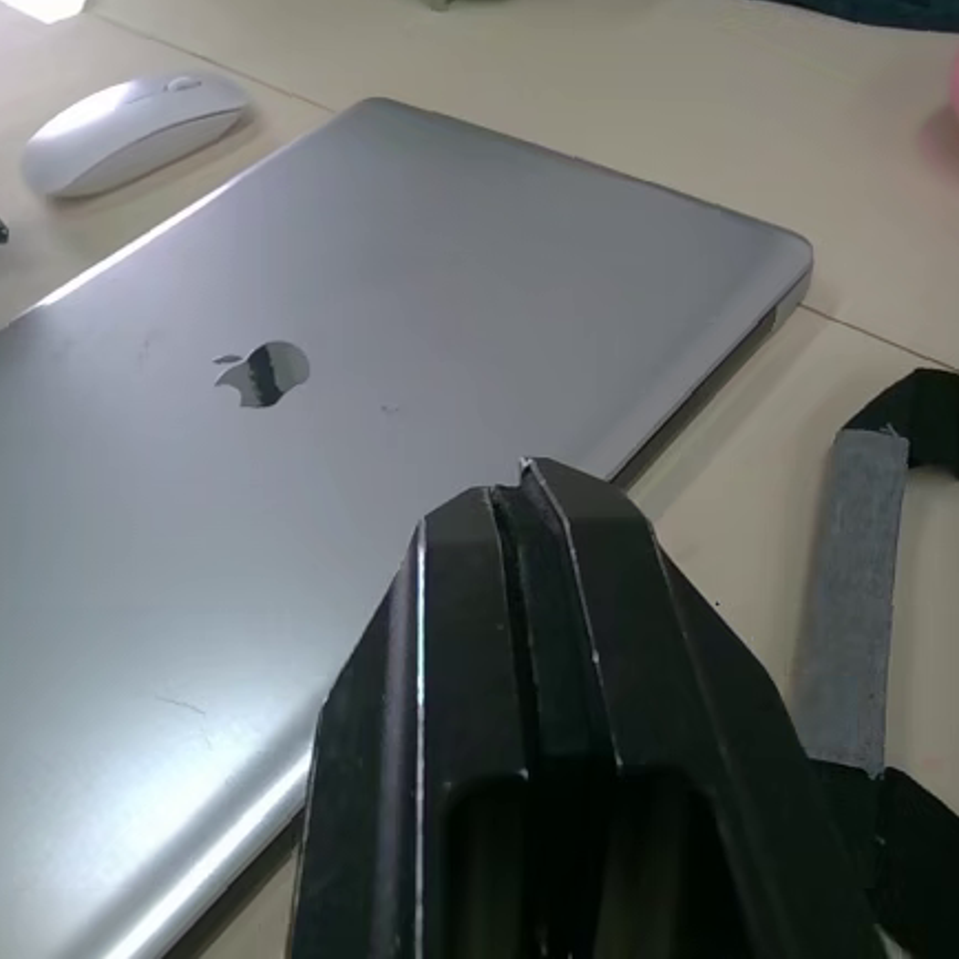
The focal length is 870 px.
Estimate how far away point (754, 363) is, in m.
0.279
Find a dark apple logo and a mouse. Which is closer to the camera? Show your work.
Dark apple logo: pixel (272, 372), depth ≈ 28.7 cm
Mouse: pixel (140, 124), depth ≈ 40.6 cm
Comparison: 28.7 < 40.6
Closer: dark apple logo
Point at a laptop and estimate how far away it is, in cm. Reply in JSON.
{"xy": [47, 615], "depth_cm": 23.4}
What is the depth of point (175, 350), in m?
0.303
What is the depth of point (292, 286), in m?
0.318
